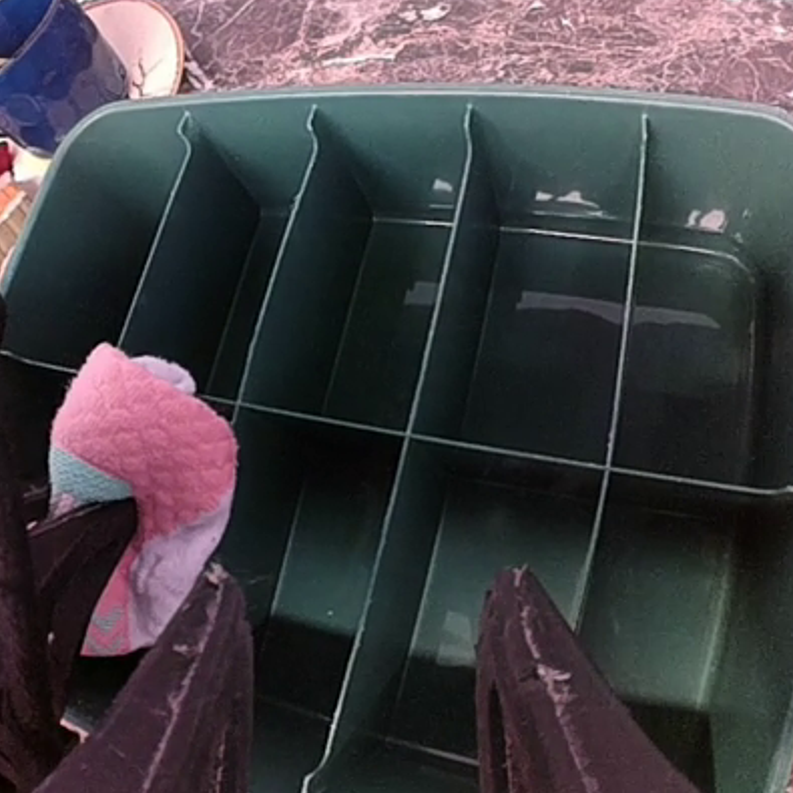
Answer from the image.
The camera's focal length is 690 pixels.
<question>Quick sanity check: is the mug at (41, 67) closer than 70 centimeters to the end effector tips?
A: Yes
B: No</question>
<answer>A: Yes</answer>
